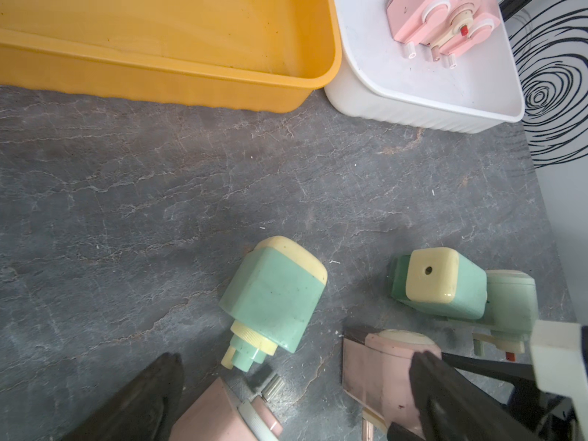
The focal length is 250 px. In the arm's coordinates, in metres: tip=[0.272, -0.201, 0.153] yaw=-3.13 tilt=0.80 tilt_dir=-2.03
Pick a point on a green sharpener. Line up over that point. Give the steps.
Green sharpener: pixel (276, 294)
Spot straight below the gripper: (247, 330)
Error right in the image ≈ 0.017 m
Error up in the image ≈ 0.021 m
Image right, in the arm's axes = (cos(yaw), sin(yaw)) = (cos(-3.13), sin(-3.13)) = (-1.000, -0.012)
Image up, in the arm's axes = (-sin(yaw), cos(yaw)) = (0.012, -1.000)
Move = error right * image right + error up * image up = 0.017 * (-1.000, -0.012) + 0.021 * (0.012, -1.000) = (-0.017, -0.021) m
Goal = tip + move = (0.272, -0.201) + (-0.017, -0.021) = (0.255, -0.222) m
Length of the move = sqrt((-0.017)^2 + (-0.021)^2) = 0.027 m
Already lined up (within 0.02 m)? 0.027 >= 0.02, so no
